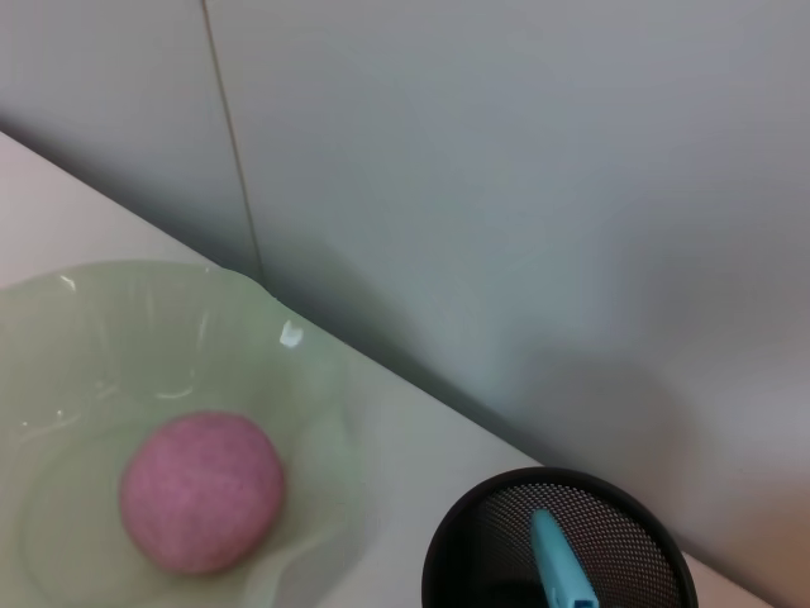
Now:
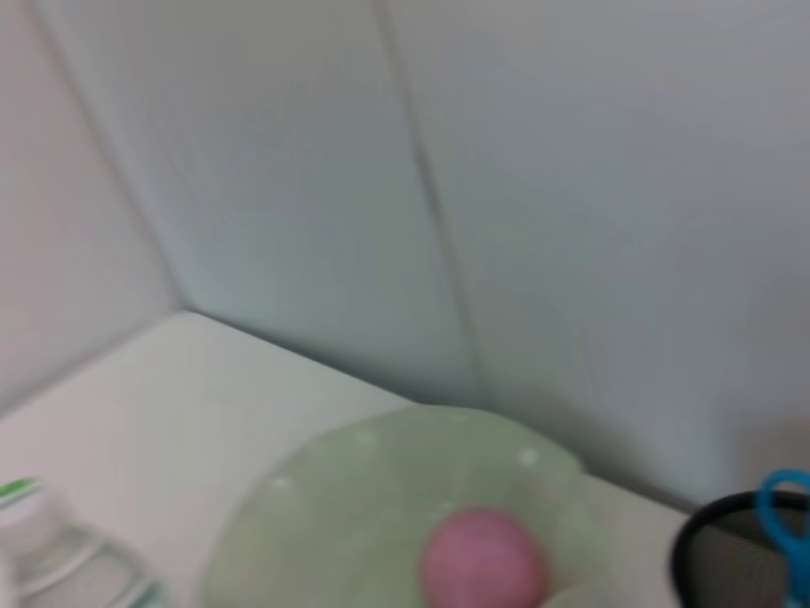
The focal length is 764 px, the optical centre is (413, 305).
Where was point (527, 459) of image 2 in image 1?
[289, 342]
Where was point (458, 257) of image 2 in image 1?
[223, 62]
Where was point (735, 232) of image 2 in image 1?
[592, 129]
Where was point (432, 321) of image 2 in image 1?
[187, 134]
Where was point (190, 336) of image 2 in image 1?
out of view
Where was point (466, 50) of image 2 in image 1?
out of view
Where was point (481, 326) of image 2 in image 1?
[251, 157]
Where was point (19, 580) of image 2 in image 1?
out of view
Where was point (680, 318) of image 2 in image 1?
[498, 213]
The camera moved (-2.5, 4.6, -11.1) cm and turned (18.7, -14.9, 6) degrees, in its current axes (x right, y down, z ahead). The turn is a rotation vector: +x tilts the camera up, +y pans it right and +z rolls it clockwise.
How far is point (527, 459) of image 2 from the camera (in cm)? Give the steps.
Match in image 1: (289, 342)
Lens distortion: small
Without the rotation = (289, 342) rotated by (-18.7, 14.9, -6) degrees = (507, 608)
Shift in y = 608 − 459 = 149 px
Pixels from centre = 608 − 305 = 303 px
Depth = (focal length × move down − pixels from centre × move ahead) / shift = (764 × 4.6 − 303 × (-11.1)) / 149 = (3514.4 − (-3363.3)) / 149 = 6877.7 / 149 = 46.2 cm
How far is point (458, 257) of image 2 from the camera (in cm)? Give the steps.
Match in image 1: (223, 62)
Lens distortion: small
Without the rotation = (223, 62) rotated by (-18.7, 14.9, -6) degrees = (421, 333)
Shift in y = 333 − 257 = 76 px
Pixels from centre = 333 − 305 = 28 px
Depth = (focal length × move down − pixels from centre × move ahead) / shift = (764 × 4.6 − 28 × (-11.1)) / 76 = (3514.4 − (-310.8)) / 76 = 3825.2 / 76 = 50.3 cm
